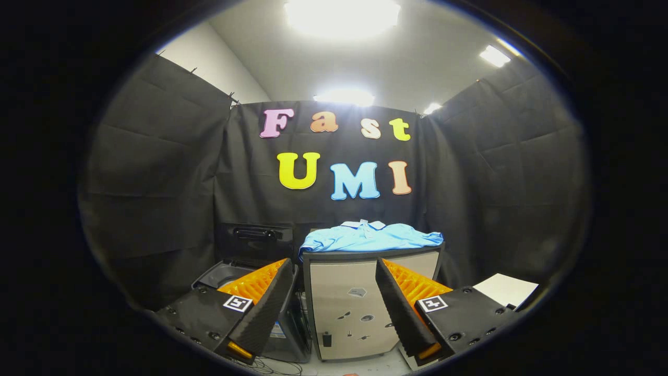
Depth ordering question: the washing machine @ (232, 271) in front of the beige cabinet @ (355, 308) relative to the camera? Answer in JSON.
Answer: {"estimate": false}
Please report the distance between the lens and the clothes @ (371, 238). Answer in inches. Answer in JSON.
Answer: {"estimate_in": 17.4}
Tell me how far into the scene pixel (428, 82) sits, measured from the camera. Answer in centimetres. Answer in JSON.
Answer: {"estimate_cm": 195.3}
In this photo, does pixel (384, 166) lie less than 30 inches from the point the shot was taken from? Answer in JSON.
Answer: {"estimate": false}
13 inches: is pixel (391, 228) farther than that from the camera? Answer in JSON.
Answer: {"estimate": true}
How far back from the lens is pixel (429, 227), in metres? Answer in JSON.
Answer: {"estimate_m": 1.118}
